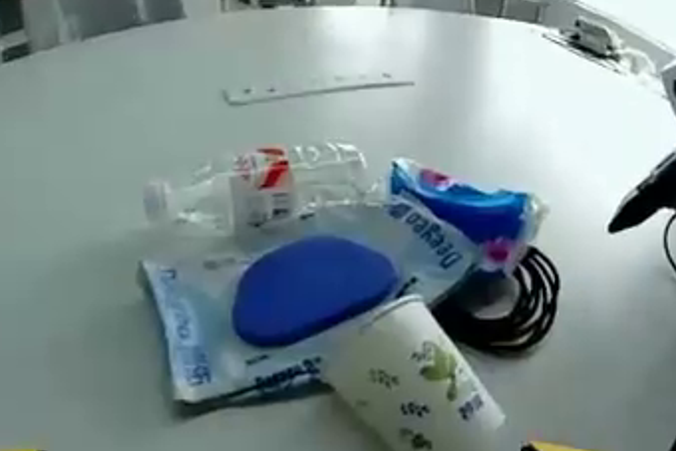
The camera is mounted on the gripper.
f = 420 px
Prompt: To drag the puffy blue packet seen at [500, 219] away from the paper cup, should I pull it rightward in the picture?
Response: Yes

Prompt: A laser rangefinder at the camera fires one pulse that strikes both the paper cup and the puffy blue packet seen at [500, 219]. Does the reflection off the paper cup come back earlier?
Response: Yes

Prompt: If a pointer landed on the puffy blue packet seen at [500, 219] when it was meant for the blue disc, which direction would correct it, left or right?
Response: Left

Prompt: If a function returns true when its first argument is farther from the camera, does `check(the paper cup, the puffy blue packet seen at [500, 219])` return true?
Response: No

Prompt: With y measured upward from the image's bottom edge, is the y of the paper cup less than the y of the puffy blue packet seen at [500, 219]?
Response: Yes

